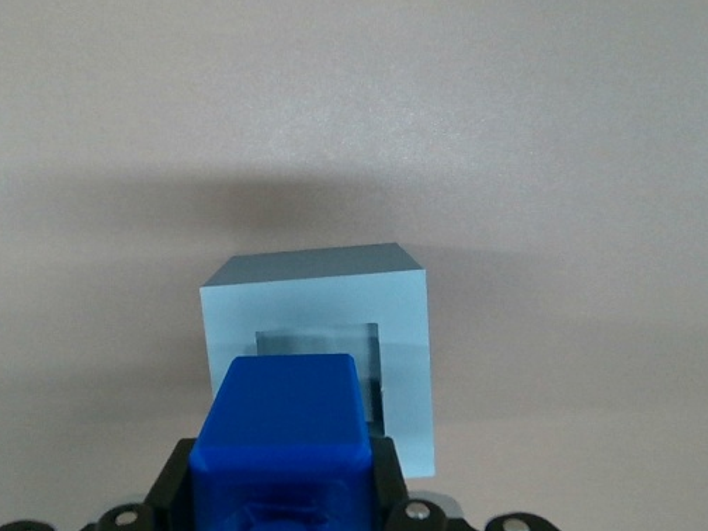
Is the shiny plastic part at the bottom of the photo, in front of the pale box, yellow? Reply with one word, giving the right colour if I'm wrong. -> Blue
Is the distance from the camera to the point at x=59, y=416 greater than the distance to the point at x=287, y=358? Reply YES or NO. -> YES.
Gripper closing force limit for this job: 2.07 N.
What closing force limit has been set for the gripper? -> 2.07 N
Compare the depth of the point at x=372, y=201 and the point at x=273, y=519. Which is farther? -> The point at x=372, y=201.
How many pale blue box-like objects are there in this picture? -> There is one pale blue box-like object.
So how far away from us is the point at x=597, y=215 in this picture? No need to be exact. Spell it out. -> Two hundred ninety-nine millimetres.
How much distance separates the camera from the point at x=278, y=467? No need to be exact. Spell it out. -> One hundred thirty-one millimetres.
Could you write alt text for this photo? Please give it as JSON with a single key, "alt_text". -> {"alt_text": "A deep blue gripper part with black fittings in front of a pale blue box-like object with a square recess, on a plain beige surface."}
